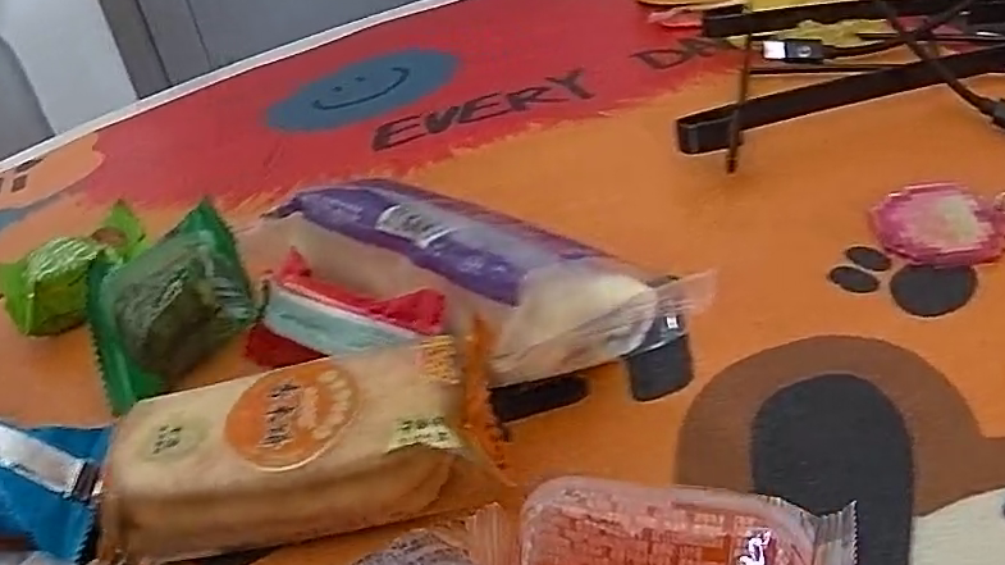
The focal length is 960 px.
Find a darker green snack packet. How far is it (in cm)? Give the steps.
Pixel: (161, 309)
Edges: (94, 343), (242, 266)
Size in pixels = √((242 − 94)² + (343 − 266)²) = 167 px
Physical size ≈ 4.9 cm
Depth = focal length × physical size / size in pixels = 960 × 4.9 / 167 = 28.2 cm
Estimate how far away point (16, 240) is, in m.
0.421
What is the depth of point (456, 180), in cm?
33.6
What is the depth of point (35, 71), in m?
1.799
